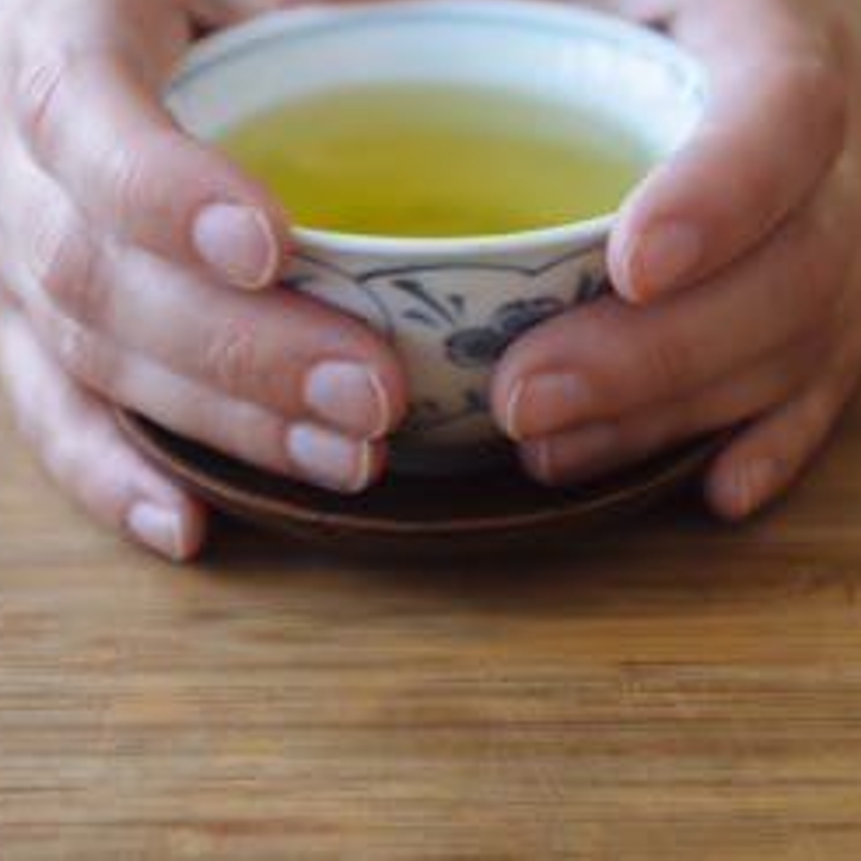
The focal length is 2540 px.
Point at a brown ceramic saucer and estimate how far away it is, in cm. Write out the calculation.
Pixel: (421, 502)
Endpoints: (127, 432), (694, 474)
Size in the image = √((694 - 127)² + (474 - 432)²) = 569 px
Real size ≈ 9.6 cm
Distance from the camera = focal length × real size / size in the image = 2540 × 9.6 / 569 = 42.9 cm
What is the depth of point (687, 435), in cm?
45.0
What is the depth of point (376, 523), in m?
0.42
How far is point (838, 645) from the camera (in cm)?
42.4
